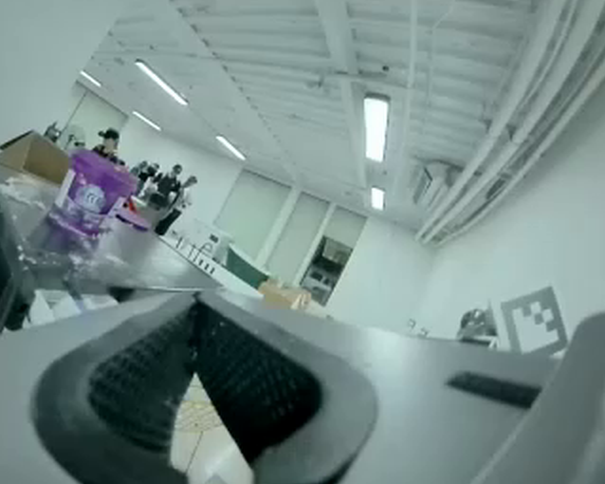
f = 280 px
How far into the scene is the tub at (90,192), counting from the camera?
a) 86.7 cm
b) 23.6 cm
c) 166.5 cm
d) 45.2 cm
d)
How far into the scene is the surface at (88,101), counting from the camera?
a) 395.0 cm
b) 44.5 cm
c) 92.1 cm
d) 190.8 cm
a)
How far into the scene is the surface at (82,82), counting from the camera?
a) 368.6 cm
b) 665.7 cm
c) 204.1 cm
a)
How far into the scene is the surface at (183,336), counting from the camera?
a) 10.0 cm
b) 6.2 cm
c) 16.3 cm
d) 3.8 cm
a)
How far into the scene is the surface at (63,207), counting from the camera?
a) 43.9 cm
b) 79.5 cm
a)
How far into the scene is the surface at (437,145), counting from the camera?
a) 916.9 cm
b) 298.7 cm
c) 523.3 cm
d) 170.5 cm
b)
